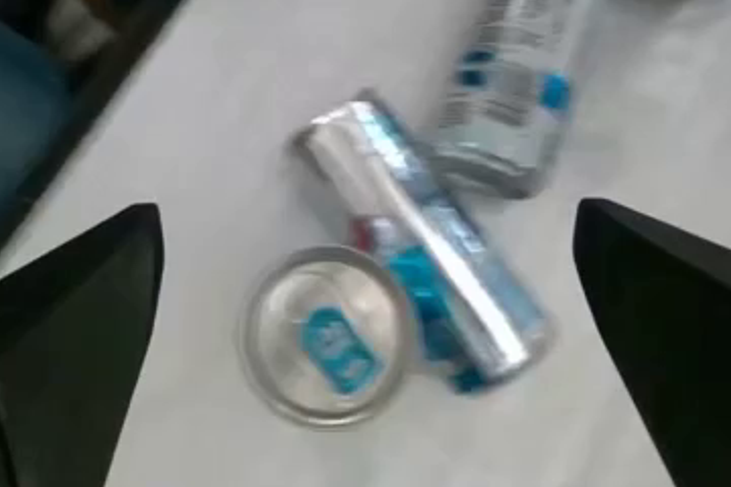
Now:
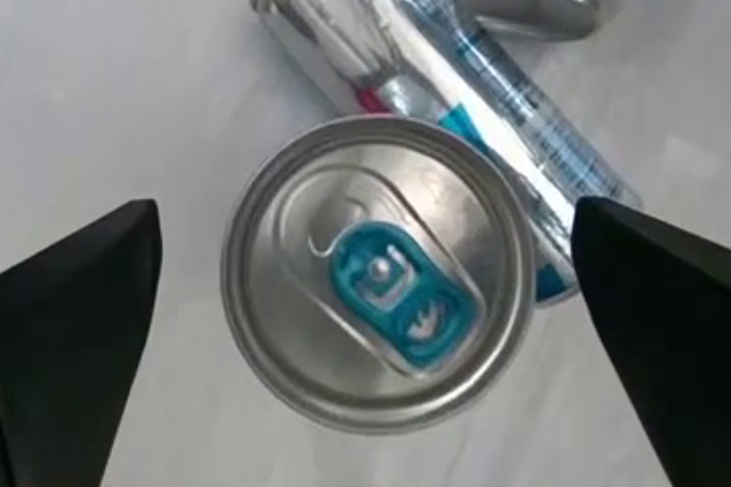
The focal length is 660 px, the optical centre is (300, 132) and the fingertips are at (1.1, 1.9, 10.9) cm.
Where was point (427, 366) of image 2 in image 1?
[348, 393]
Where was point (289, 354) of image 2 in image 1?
[271, 376]
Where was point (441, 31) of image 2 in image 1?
[418, 186]
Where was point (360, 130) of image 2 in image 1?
[327, 255]
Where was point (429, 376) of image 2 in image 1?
[349, 400]
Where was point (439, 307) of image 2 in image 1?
[360, 361]
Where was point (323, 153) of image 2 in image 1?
[308, 262]
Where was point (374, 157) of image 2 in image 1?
[336, 271]
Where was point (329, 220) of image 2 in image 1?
[304, 303]
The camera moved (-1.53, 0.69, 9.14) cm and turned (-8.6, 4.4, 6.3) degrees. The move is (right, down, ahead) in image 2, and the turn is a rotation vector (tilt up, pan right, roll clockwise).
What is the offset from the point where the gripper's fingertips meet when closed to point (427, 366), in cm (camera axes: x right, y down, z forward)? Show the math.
In image 1: (348, 393)
Lens distortion: small
With the camera's turn undone = (348, 393) rotated by (8.6, -4.4, -6.3) degrees = (318, 280)
Parallax in x = 318 − 427 = -109 px
Pixels from centre = 318 − 300 = 18 px
Depth = (focal length × move right − pixels from centre × move ahead) ÷ parallax = (660 × (-1.53) − 18 × 9.14) ÷ (-109) = (-1009.8 − 164.52) ÷ (-109) = -1174.32 ÷ (-109) = 10.8 cm
Right of the camera = (x − centre x) × depth ÷ focal length = (427 − 300) × 10.8 ÷ 660 = 2.1 cm
Down from the camera = (y − centre y) × depth ÷ focal length = (366 − 132) × 10.8 ÷ 660 = 3.8 cm
Offset = (right, down, depth) − fingertips = (2.1, 3.8, 10.8) − (1.1, 1.9, 10.9) = (1.0, 1.9, -0.1) cm
If I closed now, would that point be between the fingertips? no
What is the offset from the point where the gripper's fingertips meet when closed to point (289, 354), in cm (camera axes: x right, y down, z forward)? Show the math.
In image 1: (271, 376)
Lens distortion: small
With the camera's turn undone = (271, 376) rotated by (8.6, -4.4, -6.3) degrees = (243, 274)
Parallax in y = 274 − 354 = -80 px
Pixels from centre = 274 − 132 = 142 px
Depth = (focal length × move down − pixels from centre × move ahead) ÷ parallax = (660 × 0.69 − 142 × 9.14) ÷ (-80) = (455.4 − 1297.88) ÷ (-80) = -842.48 ÷ (-80) = 10.5 cm
Right of the camera = (x − centre x) × depth ÷ focal length = (289 − 300) × 10.5 ÷ 660 = -0.2 cm
Down from the camera = (y − centre y) × depth ÷ focal length = (354 − 132) × 10.5 ÷ 660 = 3.5 cm
Offset = (right, down, depth) − fingertips = (-0.2, 3.5, 10.5) − (1.1, 1.9, 10.9) = (-1.3, 1.6, -0.4) cm
If I closed now, would that point be between the fingertips? maybe
